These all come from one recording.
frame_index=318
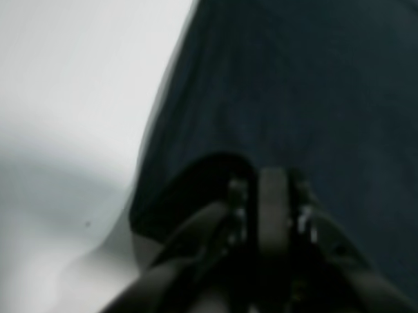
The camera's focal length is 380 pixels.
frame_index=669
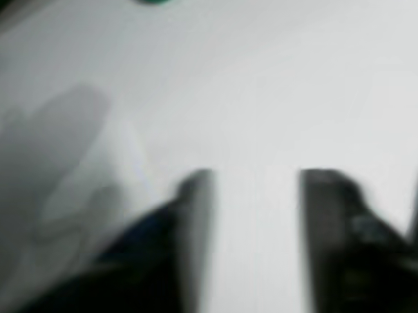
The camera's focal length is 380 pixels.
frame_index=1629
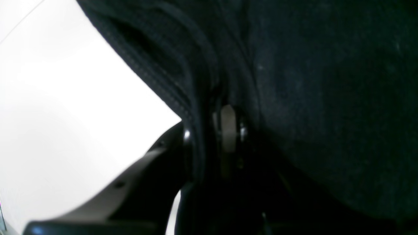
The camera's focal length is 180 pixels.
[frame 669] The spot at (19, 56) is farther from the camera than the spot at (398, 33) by 11.2 cm.
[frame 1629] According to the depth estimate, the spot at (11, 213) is 35.2 cm from the camera.
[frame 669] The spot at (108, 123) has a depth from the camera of 36.4 cm.
